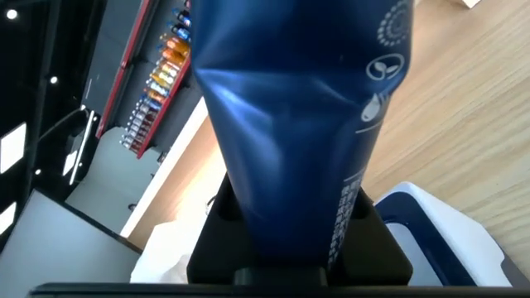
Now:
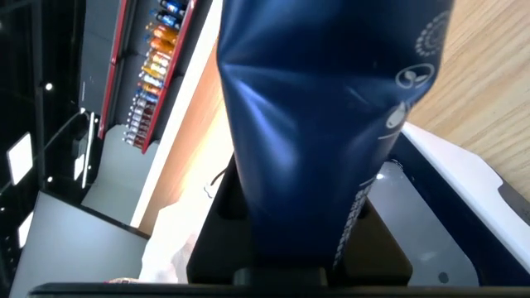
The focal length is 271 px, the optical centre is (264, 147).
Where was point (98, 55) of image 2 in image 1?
[109, 57]
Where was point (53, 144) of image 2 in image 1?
[47, 137]
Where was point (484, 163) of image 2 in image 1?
[485, 231]
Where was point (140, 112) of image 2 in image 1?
[141, 118]
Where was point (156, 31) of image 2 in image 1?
[169, 42]
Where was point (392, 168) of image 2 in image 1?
[402, 230]
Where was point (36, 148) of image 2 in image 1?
[30, 139]
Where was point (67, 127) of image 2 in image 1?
[64, 121]
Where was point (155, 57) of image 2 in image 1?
[164, 66]
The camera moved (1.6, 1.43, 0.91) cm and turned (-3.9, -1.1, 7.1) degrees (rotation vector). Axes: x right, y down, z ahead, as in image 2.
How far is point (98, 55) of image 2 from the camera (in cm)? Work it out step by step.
In image 1: (109, 57)
Lens distortion: small
Corrected for the turn = (109, 57) rotated by (3.9, 1.1, -7.1) degrees = (101, 57)
Shift in x = 101 − 98 = 3 px, too small to triangulate
Depth by eye ≈ 199.2 cm
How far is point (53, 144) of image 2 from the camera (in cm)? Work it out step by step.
In image 1: (47, 137)
Lens distortion: small
Corrected for the turn = (47, 137) rotated by (3.9, 1.1, -7.1) degrees = (54, 145)
Shift in x = 54 − 53 = 1 px, too small to triangulate
Depth by eye ≈ 359.1 cm
